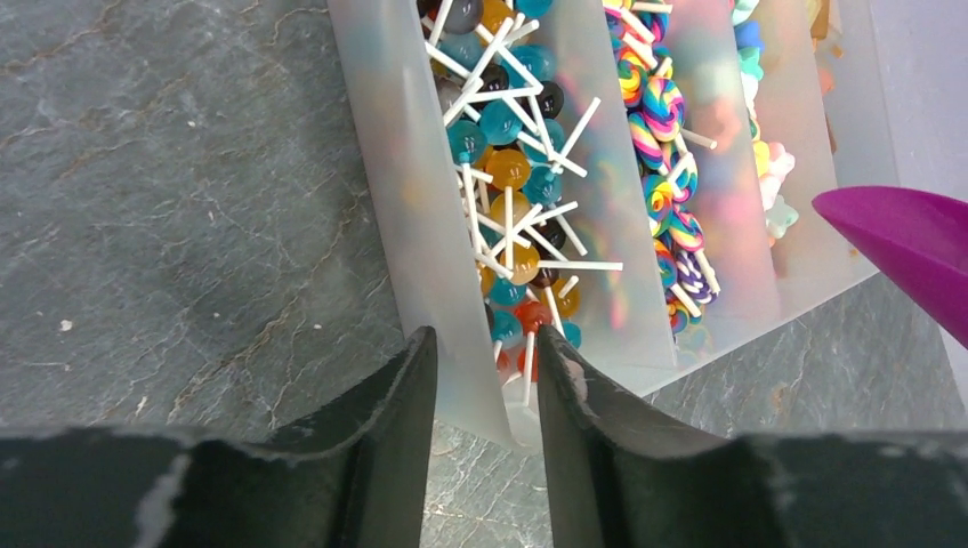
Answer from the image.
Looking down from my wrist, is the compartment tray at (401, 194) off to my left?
Yes
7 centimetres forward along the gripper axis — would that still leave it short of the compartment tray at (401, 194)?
No
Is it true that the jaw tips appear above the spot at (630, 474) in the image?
Yes
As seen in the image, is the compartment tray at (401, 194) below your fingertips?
No
